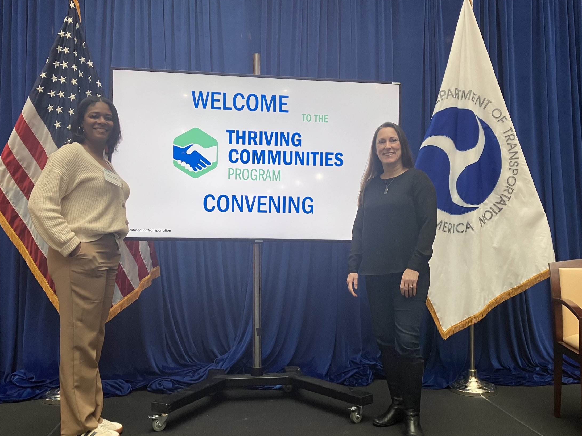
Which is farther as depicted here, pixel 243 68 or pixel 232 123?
pixel 243 68

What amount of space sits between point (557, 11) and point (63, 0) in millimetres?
3657

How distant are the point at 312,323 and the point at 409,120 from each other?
1.66 meters

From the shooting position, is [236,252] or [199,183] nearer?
[199,183]

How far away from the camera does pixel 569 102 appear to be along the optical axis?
3.64m

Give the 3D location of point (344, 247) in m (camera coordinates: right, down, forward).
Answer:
(0.39, 0.22, 3.50)

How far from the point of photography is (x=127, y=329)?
3252mm

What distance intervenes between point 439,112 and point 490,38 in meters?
1.00

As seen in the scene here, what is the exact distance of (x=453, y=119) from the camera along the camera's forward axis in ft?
10.3

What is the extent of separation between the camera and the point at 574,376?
129 inches

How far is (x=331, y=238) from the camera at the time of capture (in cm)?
283

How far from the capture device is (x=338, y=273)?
11.4ft

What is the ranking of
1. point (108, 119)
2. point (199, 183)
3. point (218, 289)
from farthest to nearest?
point (218, 289) → point (199, 183) → point (108, 119)

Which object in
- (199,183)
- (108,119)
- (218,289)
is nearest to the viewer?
(108,119)

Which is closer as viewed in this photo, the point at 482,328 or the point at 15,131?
the point at 15,131

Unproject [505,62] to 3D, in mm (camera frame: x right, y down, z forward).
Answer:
(1605, -1164, 3605)

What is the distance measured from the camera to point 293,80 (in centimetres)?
282

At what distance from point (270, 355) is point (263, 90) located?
181cm

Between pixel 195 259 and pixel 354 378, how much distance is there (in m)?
1.36

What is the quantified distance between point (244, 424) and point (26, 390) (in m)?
1.44

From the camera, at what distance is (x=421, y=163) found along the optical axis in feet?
10.1

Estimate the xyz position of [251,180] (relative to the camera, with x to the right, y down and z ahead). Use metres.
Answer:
(-0.23, -0.22, 2.75)

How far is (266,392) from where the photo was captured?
9.73 feet
